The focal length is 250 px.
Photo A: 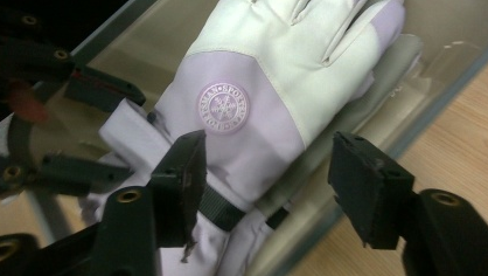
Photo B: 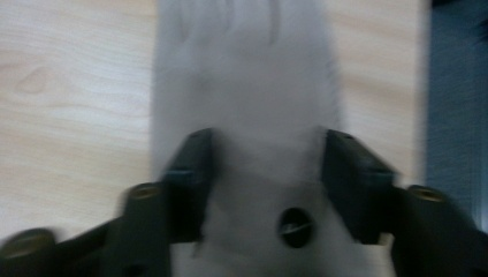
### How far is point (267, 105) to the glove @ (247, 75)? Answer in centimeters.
About 2.5 cm

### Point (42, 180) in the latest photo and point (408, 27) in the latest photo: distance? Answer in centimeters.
About 20.4 cm

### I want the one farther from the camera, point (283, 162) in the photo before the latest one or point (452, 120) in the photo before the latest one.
Point (452, 120) in the photo before the latest one

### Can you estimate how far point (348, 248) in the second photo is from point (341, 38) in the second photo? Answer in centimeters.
About 10.7 cm

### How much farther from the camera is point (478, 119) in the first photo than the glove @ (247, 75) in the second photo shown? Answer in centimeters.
6.1 cm

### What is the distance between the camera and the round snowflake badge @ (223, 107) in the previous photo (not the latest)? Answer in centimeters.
About 14.4 cm

